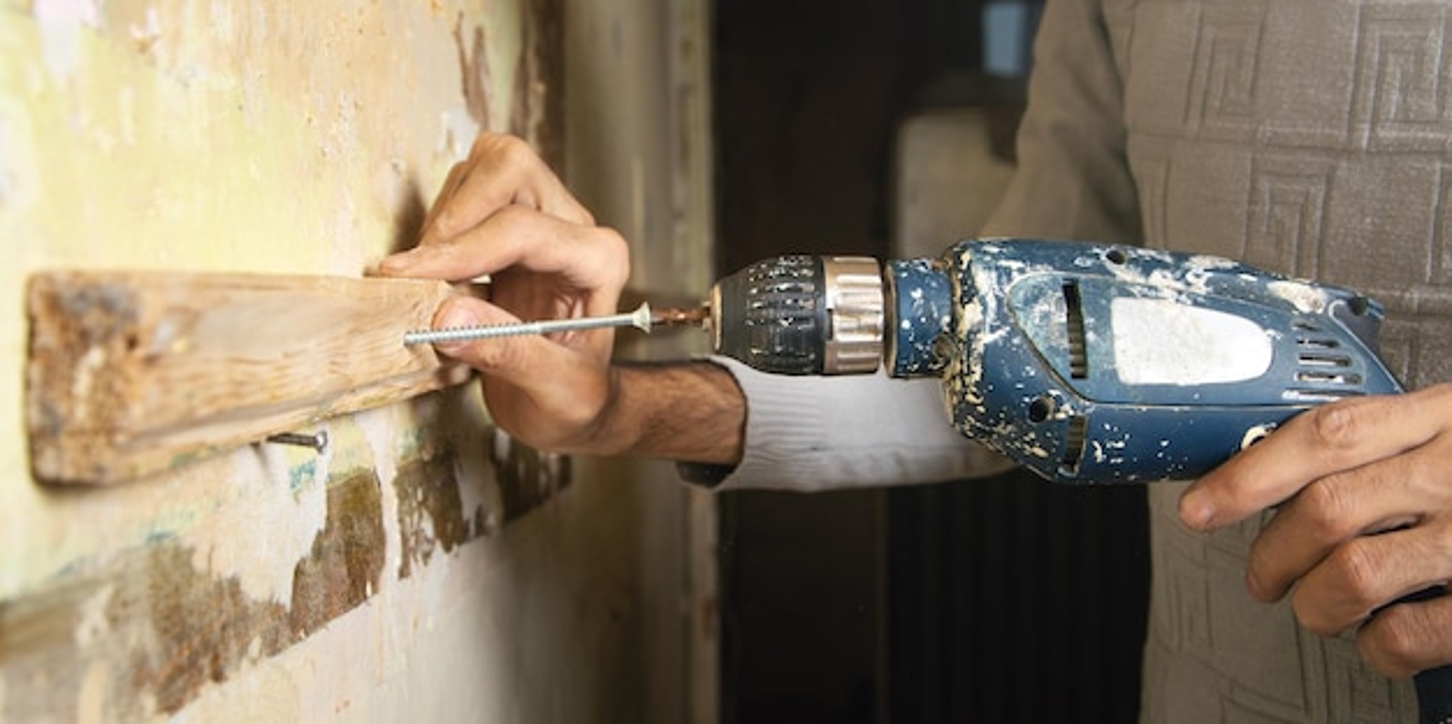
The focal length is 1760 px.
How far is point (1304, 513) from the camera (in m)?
0.67
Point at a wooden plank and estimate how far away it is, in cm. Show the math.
Pixel: (212, 360)
Opposite edges: (26, 393), (430, 319)
Size in the image = √((430 - 26)² + (393 - 319)²) = 411 px
Real size ≈ 12.2 cm
Depth = focal length · real size / size in the image = 1760 · 12.2 / 411 = 52.2 cm
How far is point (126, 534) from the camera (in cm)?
54.0
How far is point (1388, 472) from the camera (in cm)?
65.2
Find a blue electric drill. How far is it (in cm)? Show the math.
Pixel: (1068, 346)
Opposite edges: (715, 314), (1397, 384)
Size in the image = √((1397 - 715)² + (384 - 314)²) = 686 px
Real size ≈ 26.8 cm
Depth = focal length · real size / size in the image = 1760 · 26.8 / 686 = 68.8 cm
